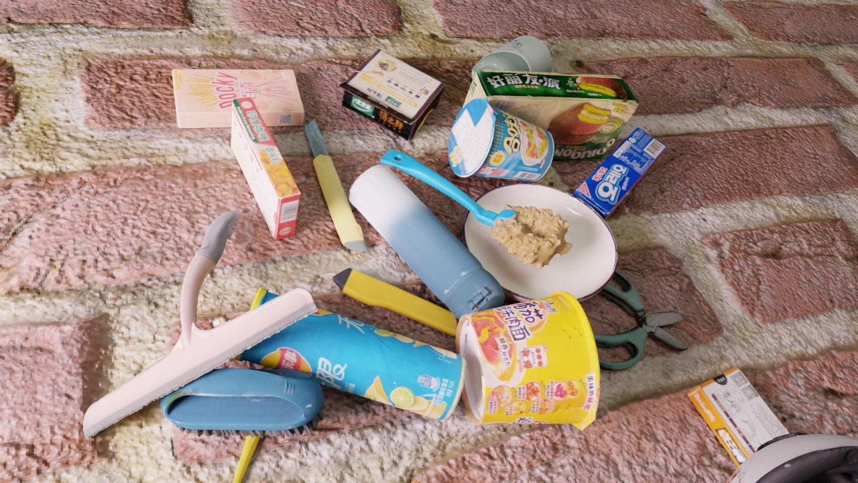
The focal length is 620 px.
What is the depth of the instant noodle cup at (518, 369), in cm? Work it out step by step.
Edge pixels: (458, 351), (597, 352)
Physical span parallel to the image plane ≈ 14.0 cm
Apparent span = √((597 − 458)² + (352 − 351)²) = 139 px
Distance = focal length × physical span ÷ apparent span = 620 × 14.0 ÷ 139 = 62.4 cm
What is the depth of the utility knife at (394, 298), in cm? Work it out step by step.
Edge pixels: (333, 276), (456, 327)
Physical span parallel to the image plane ≈ 14.9 cm
Apparent span = √((456 − 333)² + (327 − 276)²) = 133 px
Distance = focal length × physical span ÷ apparent span = 620 × 14.9 ÷ 133 = 69.5 cm
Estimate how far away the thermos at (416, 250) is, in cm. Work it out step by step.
Edge pixels: (362, 173), (486, 309)
Physical span parallel to the image plane ≈ 21.2 cm
Apparent span = √((486 − 362)² + (309 − 173)²) = 184 px
Distance = focal length × physical span ÷ apparent span = 620 × 21.2 ÷ 184 = 71.4 cm
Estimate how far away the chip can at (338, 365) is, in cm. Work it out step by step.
Edge pixels: (245, 351), (452, 413)
Physical span parallel to the image plane ≈ 20.9 cm
Apparent span = √((452 − 245)² + (413 − 351)²) = 216 px
Distance = focal length × physical span ÷ apparent span = 620 × 20.9 ÷ 216 = 60.0 cm
